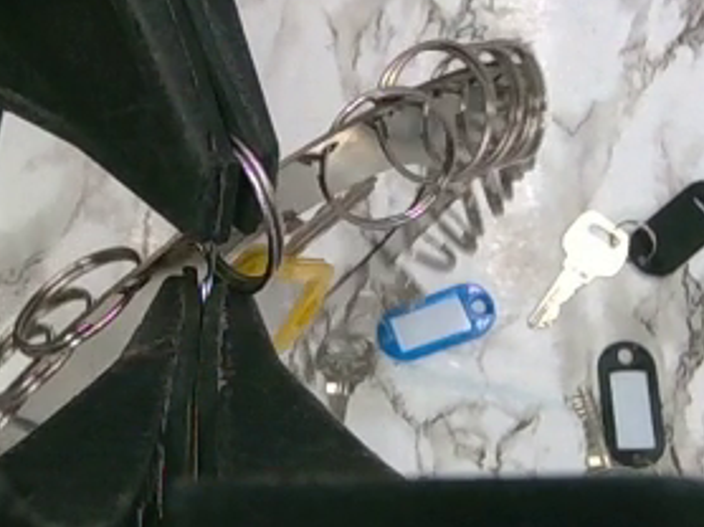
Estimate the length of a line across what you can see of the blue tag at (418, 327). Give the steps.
Actual size ≈ 5.0 cm
Edge pixels: (378, 342), (493, 302)
Apparent size = √((493 - 378)² + (342 - 302)²) = 122 px
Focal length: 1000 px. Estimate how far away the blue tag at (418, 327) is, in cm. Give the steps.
Distance from the camera = focal length · actual size / apparent size = 1000 · 5.0 / 122 = 41.0 cm
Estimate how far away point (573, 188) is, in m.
0.411
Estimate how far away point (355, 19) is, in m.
0.440
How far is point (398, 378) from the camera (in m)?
0.405
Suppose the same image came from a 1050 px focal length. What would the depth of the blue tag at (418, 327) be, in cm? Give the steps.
Distance from the camera = focal length · actual size / apparent size = 1050 · 5.0 / 122 = 43.0 cm
